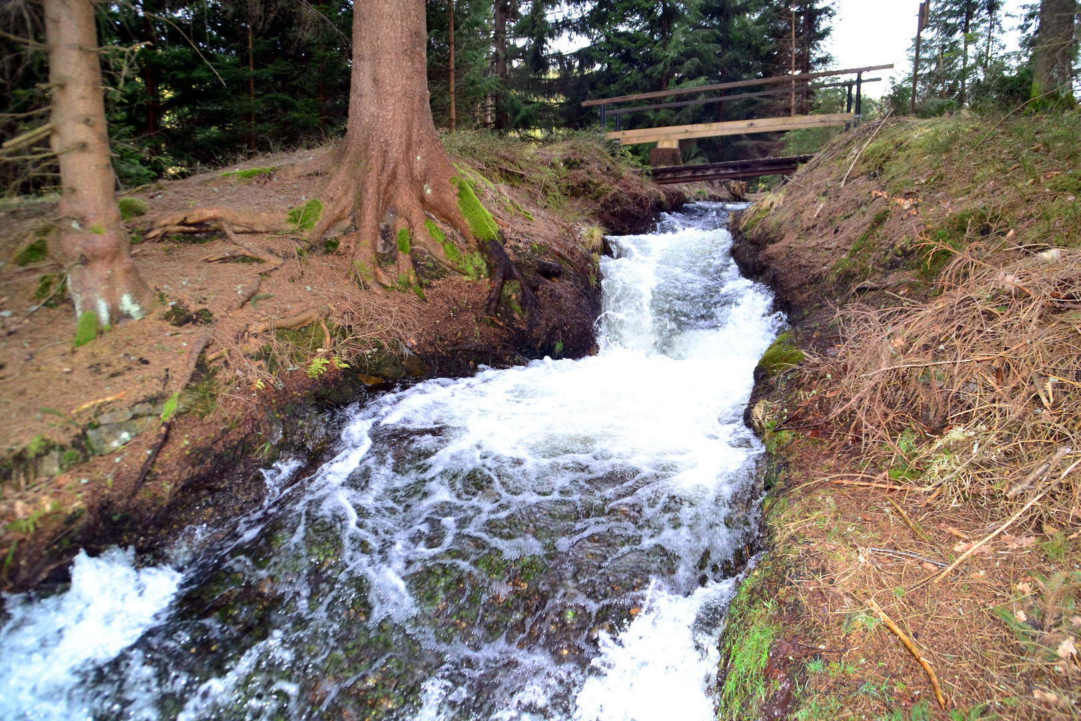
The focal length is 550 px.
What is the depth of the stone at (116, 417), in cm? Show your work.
Edge pixels: (97, 420), (132, 414)
Physical size ≈ 27.0 cm
Size in the image = √((132 − 97)² + (420 − 414)²) = 36 px
Depth = focal length × physical size ÷ size in the image = 550 × 27.0 ÷ 36 = 412.5 cm
